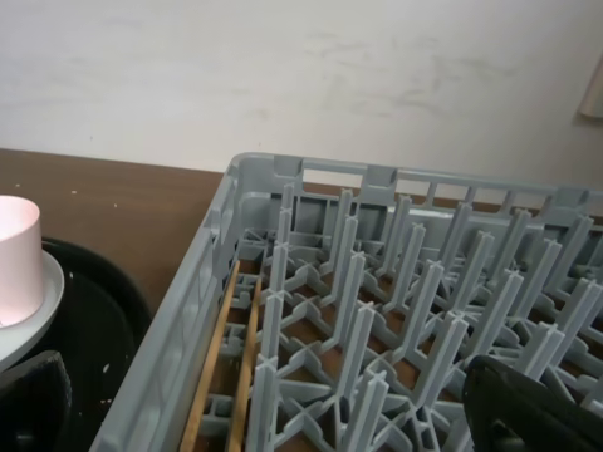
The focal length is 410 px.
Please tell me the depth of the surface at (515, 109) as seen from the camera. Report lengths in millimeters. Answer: Maybe 569 mm.
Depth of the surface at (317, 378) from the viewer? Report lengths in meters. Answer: Approximately 0.290 m.
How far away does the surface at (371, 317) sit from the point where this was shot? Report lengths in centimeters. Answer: Around 24.5 cm.
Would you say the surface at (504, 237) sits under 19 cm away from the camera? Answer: nope
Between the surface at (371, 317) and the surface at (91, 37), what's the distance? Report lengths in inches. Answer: I get 21.3 in.
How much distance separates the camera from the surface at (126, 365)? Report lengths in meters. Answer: 0.286 m or so.
